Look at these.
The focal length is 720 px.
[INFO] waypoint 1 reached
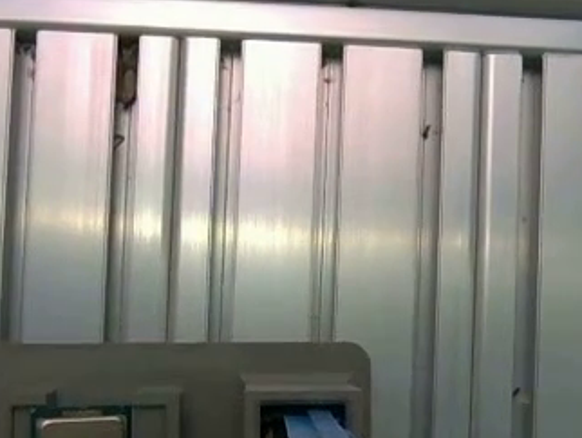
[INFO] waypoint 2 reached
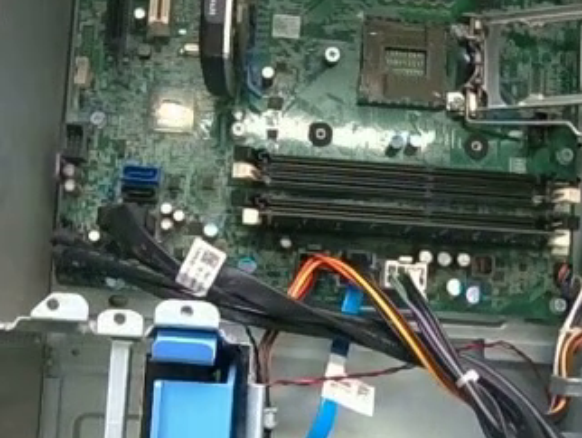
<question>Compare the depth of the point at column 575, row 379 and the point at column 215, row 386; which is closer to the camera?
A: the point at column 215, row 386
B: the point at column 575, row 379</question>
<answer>A</answer>
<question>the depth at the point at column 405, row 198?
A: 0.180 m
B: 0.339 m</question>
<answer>B</answer>
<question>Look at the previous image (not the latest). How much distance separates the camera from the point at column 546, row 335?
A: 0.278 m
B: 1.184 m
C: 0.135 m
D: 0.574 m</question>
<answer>A</answer>
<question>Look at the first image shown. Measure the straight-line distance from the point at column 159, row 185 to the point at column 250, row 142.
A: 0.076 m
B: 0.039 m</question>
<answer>B</answer>
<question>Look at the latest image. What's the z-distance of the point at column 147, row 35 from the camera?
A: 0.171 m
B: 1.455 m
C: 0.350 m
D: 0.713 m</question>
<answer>C</answer>
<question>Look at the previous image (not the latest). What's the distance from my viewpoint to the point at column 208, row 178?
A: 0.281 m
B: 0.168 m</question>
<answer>A</answer>
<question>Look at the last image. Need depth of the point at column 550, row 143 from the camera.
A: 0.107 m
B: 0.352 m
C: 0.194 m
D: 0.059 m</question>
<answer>B</answer>
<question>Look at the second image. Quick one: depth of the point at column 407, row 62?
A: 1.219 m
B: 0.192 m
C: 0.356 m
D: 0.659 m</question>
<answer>C</answer>
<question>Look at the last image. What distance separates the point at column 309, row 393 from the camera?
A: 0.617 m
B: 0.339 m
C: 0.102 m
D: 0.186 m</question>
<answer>B</answer>
